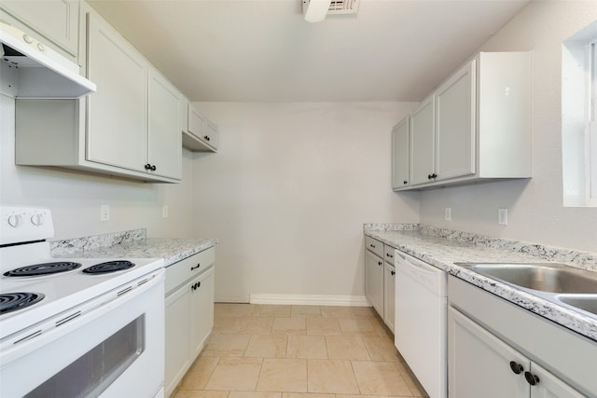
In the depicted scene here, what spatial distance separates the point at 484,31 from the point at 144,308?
2842mm

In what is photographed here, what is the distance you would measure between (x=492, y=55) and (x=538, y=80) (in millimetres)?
305

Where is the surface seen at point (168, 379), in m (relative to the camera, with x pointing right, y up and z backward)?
(-0.78, -1.08, -1.44)

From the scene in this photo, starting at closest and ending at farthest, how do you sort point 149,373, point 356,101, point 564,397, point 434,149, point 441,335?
point 564,397
point 149,373
point 441,335
point 434,149
point 356,101

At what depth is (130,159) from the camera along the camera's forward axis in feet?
5.05

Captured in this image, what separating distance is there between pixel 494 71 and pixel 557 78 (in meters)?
0.30

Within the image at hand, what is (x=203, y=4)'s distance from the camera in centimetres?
159

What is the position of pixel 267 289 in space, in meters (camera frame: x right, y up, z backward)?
(-0.40, -1.15, -3.09)

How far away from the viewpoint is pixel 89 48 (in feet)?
4.09

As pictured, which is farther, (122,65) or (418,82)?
(418,82)

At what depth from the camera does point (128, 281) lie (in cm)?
102

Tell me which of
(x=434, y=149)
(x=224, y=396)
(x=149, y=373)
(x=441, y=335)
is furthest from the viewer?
(x=434, y=149)

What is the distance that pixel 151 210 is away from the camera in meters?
2.31

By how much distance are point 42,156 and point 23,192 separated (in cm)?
23

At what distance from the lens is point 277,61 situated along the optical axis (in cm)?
220

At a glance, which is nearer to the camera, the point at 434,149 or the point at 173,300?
the point at 173,300

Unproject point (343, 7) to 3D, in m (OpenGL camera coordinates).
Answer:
(0.29, 1.24, -1.57)

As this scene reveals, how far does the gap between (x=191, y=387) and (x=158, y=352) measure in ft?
2.33

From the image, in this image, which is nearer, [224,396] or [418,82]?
[224,396]

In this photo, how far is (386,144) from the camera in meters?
3.08

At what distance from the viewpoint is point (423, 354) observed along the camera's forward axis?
1.53 meters

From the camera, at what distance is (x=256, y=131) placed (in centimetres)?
312

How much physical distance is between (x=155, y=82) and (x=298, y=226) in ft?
6.82
